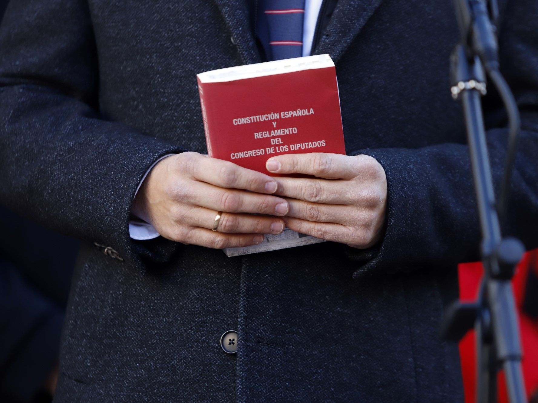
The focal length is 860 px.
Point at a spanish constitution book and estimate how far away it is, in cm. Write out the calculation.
Position in the image: (272, 120)
Edge pixels: (253, 252), (281, 60)
Size in the image = √((281 − 253)² + (252 − 60)²) = 194 px
Real size ≈ 16.5 cm
Distance from the camera = focal length × real size ÷ size in the image = 860 × 16.5 ÷ 194 = 73.1 cm
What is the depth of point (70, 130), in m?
0.85
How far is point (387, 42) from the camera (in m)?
0.85
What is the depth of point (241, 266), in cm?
81.5
